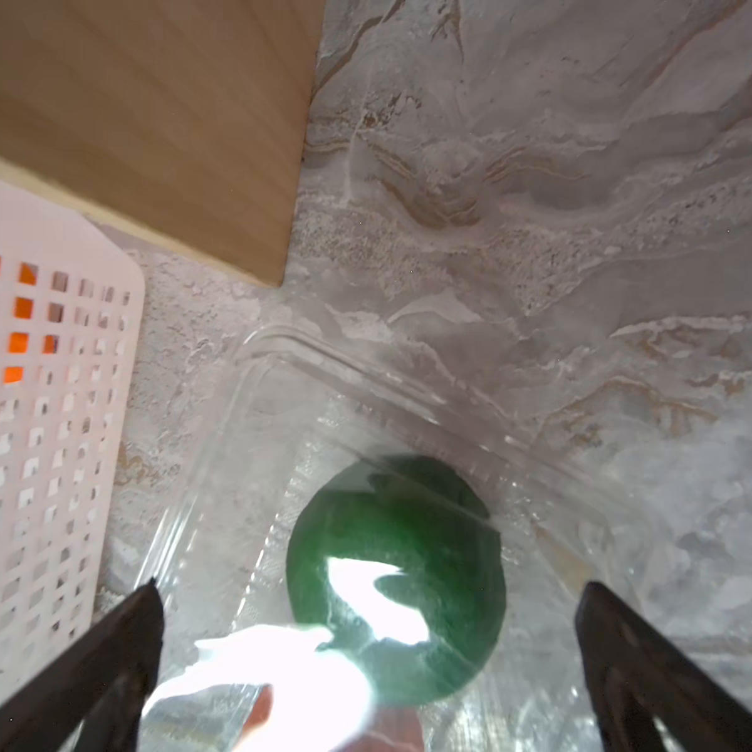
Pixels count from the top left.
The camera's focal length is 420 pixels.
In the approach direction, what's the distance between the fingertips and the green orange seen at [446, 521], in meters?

0.028 meters

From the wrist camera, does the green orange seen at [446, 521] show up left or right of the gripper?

right

